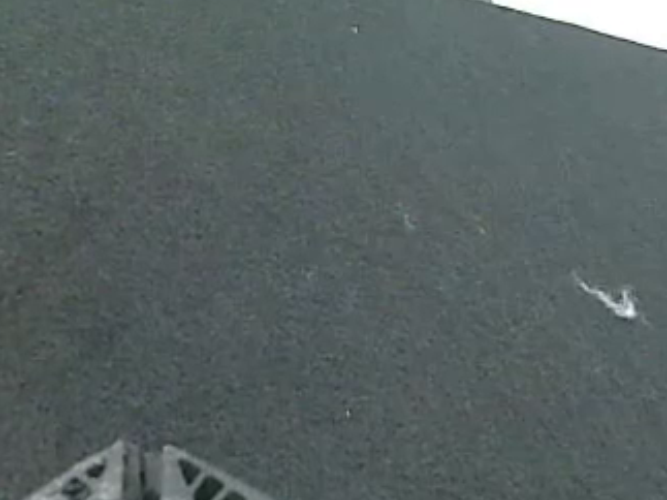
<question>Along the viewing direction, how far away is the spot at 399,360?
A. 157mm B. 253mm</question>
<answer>B. 253mm</answer>
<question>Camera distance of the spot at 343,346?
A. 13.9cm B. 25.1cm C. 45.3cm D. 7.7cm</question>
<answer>B. 25.1cm</answer>
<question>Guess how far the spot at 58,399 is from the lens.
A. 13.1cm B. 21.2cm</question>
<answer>B. 21.2cm</answer>
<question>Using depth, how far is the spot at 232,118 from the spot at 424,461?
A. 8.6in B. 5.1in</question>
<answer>B. 5.1in</answer>
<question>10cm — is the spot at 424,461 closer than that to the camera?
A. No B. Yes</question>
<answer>A. No</answer>
